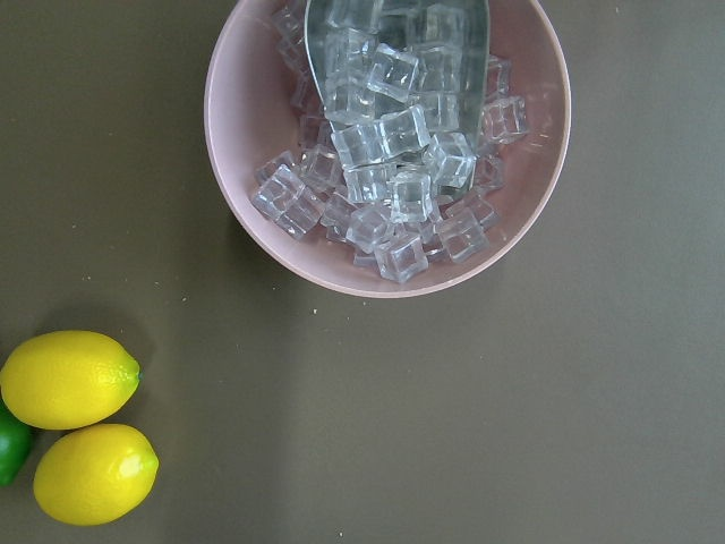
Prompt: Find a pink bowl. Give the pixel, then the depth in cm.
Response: column 233, row 124, 30.7 cm

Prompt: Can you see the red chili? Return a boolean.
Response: False

